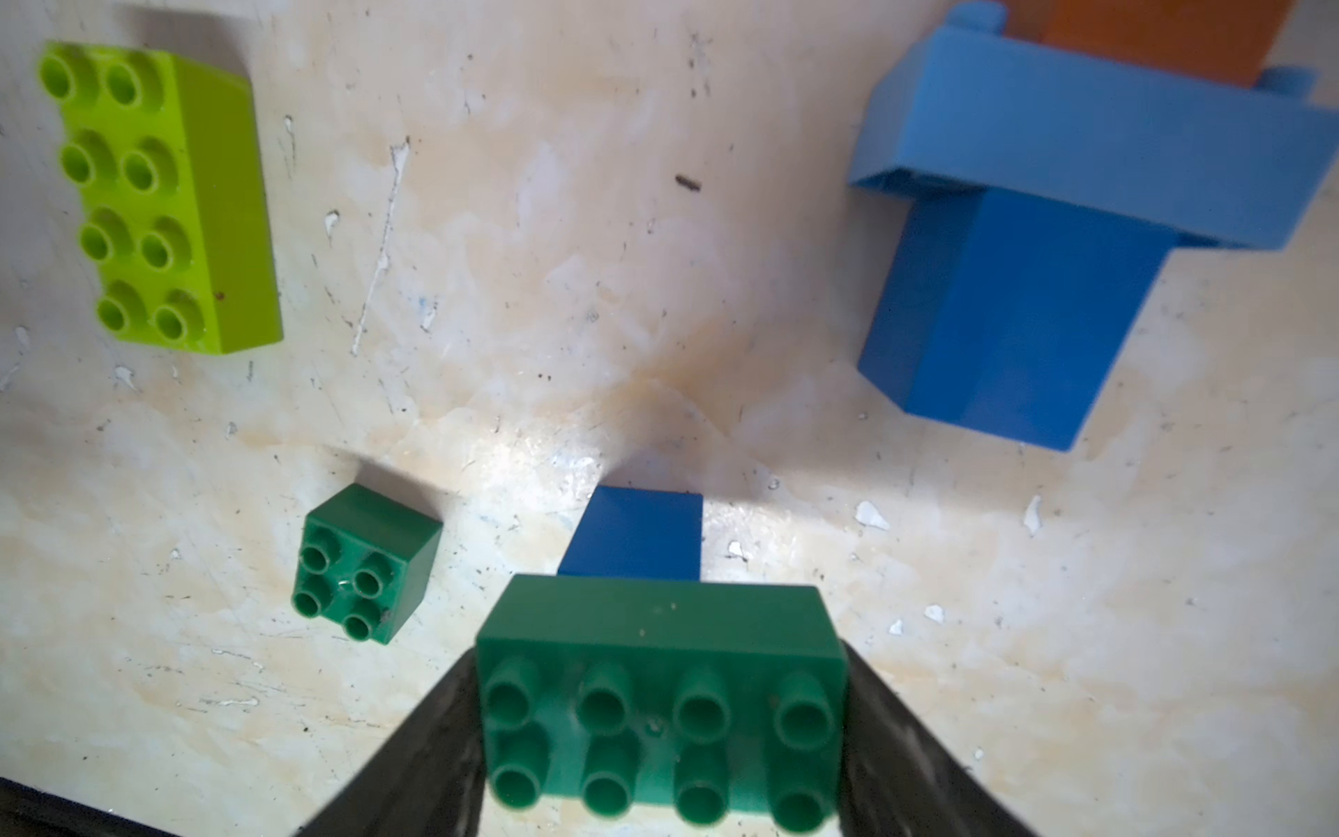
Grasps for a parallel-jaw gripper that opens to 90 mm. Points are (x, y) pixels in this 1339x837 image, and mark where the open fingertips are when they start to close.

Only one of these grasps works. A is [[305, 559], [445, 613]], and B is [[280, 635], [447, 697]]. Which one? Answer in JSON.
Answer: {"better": "A", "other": "misses"}

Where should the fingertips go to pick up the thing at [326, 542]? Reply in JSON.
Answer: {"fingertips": [[301, 516], [458, 589]]}

